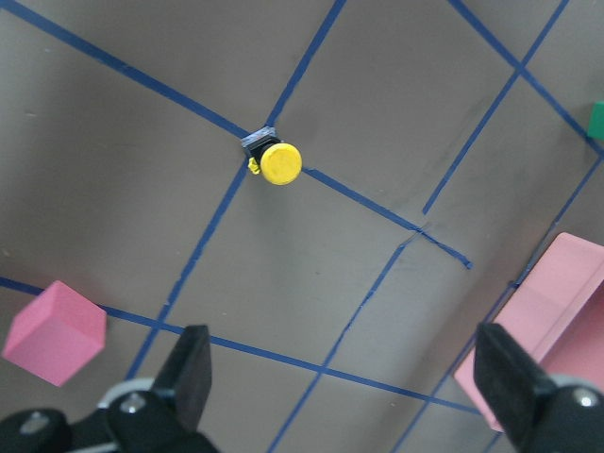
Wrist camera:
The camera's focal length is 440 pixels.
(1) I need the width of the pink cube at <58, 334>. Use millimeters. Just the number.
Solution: 87
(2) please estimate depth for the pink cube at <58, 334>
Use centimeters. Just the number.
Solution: 40.3
